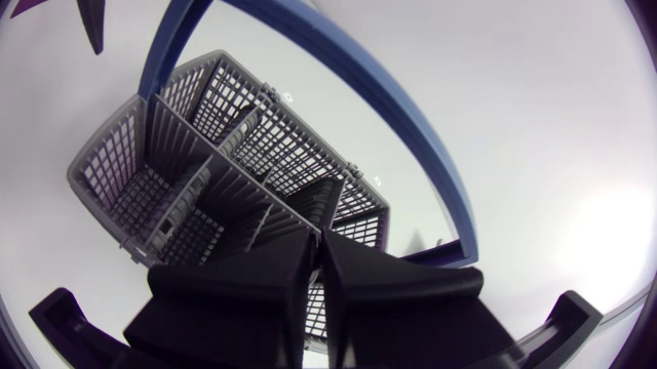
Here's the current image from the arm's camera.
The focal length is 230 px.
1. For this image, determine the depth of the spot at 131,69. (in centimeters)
20.1 centimeters
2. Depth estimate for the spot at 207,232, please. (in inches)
8.1 inches
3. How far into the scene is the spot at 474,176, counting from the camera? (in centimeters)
57.8 centimeters
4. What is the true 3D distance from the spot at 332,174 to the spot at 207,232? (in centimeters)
13.4 centimeters
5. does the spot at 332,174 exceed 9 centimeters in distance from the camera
yes
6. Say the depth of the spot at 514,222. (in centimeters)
52.8 centimeters
